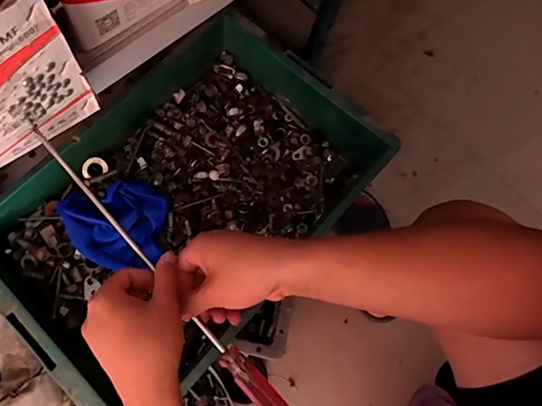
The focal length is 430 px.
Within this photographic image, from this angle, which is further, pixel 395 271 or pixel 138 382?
pixel 395 271

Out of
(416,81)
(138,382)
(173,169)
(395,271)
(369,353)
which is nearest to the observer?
(138,382)

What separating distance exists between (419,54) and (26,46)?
99.5cm

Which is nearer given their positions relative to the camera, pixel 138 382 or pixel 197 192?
pixel 138 382

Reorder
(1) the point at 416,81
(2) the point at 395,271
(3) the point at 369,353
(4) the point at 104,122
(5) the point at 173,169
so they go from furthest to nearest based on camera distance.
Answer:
(1) the point at 416,81, (3) the point at 369,353, (5) the point at 173,169, (4) the point at 104,122, (2) the point at 395,271

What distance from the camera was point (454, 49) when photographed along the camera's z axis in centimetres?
108.2

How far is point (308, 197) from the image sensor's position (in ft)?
2.44

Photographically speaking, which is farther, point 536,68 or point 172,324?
point 536,68

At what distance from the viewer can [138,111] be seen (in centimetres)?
68.8

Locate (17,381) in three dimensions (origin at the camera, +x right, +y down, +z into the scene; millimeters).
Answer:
(-427, 298, 710)

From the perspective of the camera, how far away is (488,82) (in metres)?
1.10

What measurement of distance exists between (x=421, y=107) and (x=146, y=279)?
85.7 cm

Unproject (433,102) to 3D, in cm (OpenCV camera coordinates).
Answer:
(38.4, -24.7, 106.9)

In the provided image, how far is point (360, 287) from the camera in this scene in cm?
39.3

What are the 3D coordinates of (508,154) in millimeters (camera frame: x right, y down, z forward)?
(541, -118, 1059)

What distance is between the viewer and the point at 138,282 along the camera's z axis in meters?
0.42

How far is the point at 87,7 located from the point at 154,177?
1.008 feet

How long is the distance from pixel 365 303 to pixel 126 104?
473mm

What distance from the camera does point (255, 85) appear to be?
768 millimetres

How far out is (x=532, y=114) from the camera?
1124 millimetres

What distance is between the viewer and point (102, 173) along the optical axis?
66.3 centimetres

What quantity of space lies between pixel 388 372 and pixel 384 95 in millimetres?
605

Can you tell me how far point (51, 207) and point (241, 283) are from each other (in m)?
0.41
